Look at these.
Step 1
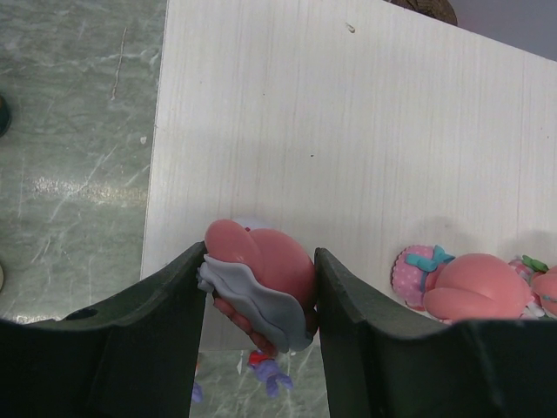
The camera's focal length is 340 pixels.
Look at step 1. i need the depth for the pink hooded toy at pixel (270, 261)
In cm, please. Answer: roughly 11.9 centimeters
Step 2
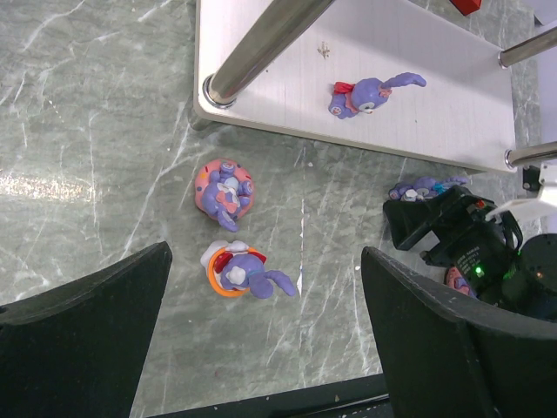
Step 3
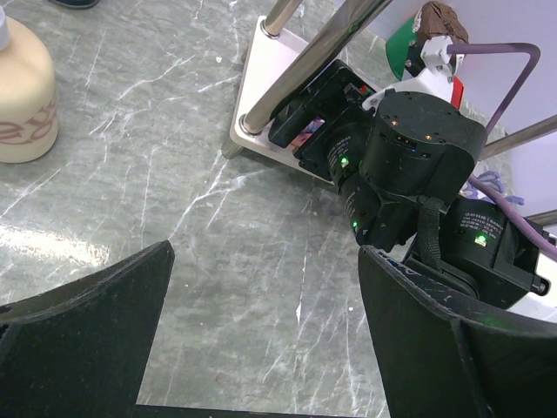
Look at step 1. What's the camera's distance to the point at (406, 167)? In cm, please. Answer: roughly 20.1 centimeters
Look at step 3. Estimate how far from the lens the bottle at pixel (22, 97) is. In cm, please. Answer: roughly 23.9 centimeters
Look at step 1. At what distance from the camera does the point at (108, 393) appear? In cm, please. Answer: roughly 6.2 centimeters
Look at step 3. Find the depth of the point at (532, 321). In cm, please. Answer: roughly 7.1 centimeters
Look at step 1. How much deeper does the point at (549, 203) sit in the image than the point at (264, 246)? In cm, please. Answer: roughly 12.1 centimeters
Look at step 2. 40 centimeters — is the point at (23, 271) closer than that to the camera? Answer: yep
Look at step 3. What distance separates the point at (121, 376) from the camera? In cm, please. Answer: roughly 10.4 centimeters
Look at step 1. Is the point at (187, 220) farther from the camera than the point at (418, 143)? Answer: nope
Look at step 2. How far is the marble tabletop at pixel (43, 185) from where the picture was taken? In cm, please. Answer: roughly 27.6 centimeters
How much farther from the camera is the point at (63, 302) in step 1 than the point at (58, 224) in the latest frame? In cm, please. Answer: 11.5 centimeters
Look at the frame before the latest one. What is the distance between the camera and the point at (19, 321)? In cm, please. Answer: roughly 6.7 centimeters
